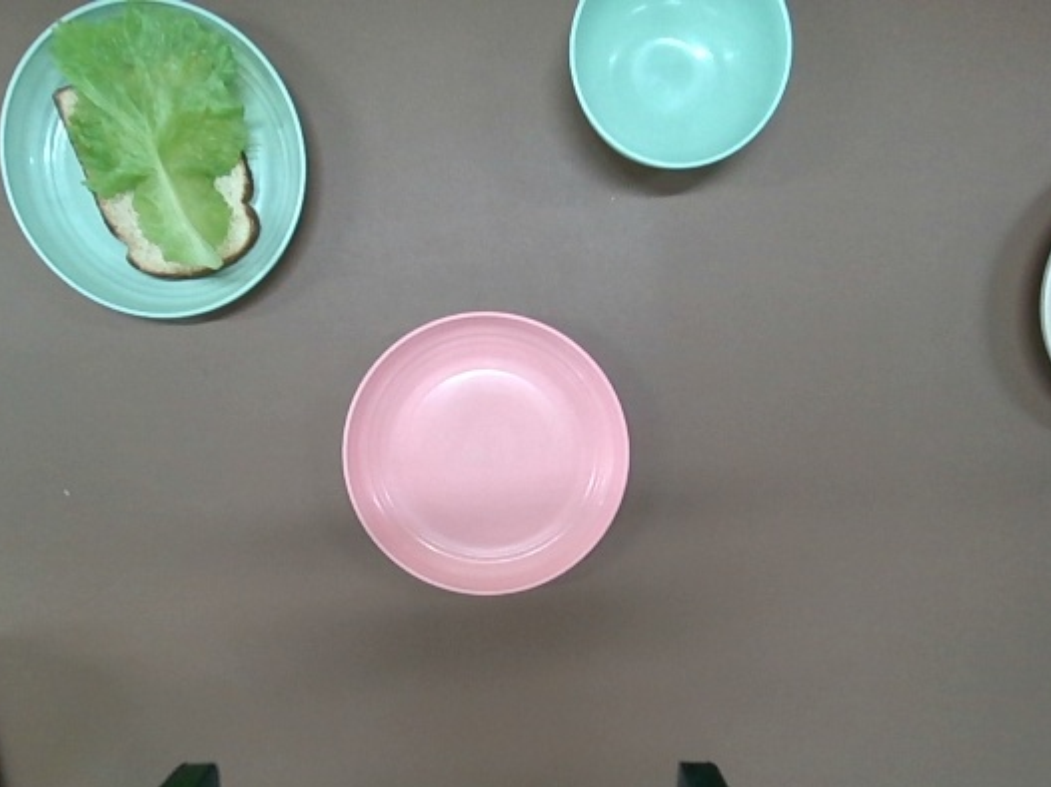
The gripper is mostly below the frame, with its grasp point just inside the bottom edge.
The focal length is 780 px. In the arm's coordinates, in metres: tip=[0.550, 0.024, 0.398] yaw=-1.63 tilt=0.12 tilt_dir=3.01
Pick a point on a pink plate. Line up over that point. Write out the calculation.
Pink plate: pixel (486, 454)
Where the gripper would land: (490, 458)
Gap right in the picture: about -0.003 m
Gap up in the picture: about 0.004 m
Picture right, in the arm's axes = (cos(yaw), sin(yaw)) = (cos(-1.63), sin(-1.63)) = (-0.059, -0.998)
Picture up, in the arm's axes = (-sin(yaw), cos(yaw)) = (0.998, -0.059)
Move = gap right * picture right + gap up * picture up = -0.003 * (-0.059, -0.998) + 0.004 * (0.998, -0.059) = (0.004, 0.003) m
Target = tip + move = (0.550, 0.024) + (0.004, 0.003) = (0.554, 0.027) m
Length of the move = sqrt(0.004^2 + 0.003^2) = 0.005 m
Lined up before moving (within 0.02 m)? 0.005 < 0.02, so yes
